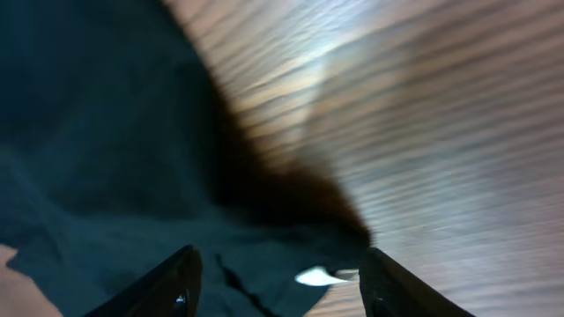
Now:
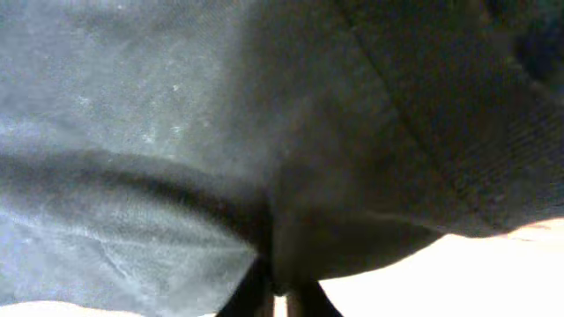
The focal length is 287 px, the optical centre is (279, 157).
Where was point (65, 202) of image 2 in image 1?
[77, 295]
